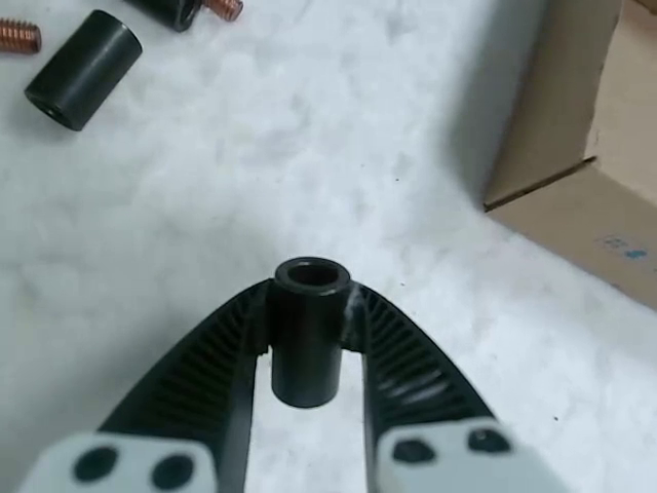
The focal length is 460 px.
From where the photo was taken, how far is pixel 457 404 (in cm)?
8.7

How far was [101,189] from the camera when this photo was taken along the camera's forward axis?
0.145m

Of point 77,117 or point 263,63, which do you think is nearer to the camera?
point 77,117

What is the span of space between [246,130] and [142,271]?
5.8cm

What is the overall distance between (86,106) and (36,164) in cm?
2.5

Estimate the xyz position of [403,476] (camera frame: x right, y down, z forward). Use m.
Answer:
(0.012, 0.036, 0.072)

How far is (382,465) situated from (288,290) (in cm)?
4.6

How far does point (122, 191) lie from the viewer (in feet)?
0.479

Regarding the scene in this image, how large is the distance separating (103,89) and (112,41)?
14 mm

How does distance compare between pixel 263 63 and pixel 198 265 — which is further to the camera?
pixel 263 63

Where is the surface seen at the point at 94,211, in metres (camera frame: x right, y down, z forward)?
(-0.070, -0.008, 0.142)

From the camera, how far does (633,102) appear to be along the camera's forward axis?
0.200 m

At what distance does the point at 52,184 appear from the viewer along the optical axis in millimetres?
142

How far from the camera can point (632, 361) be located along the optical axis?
0.548ft

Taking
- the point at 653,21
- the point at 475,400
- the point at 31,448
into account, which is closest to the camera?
the point at 475,400

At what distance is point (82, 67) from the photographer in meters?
0.134

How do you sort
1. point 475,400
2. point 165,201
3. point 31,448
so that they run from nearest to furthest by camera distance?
point 475,400
point 31,448
point 165,201

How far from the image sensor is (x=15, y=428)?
4.81 inches

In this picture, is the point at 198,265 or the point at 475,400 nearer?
the point at 475,400

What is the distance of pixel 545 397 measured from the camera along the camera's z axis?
156 mm

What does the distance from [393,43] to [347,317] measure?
12.0 cm

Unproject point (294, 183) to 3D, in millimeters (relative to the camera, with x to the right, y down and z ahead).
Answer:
(-10, -19, 158)

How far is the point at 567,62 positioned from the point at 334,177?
0.090 m
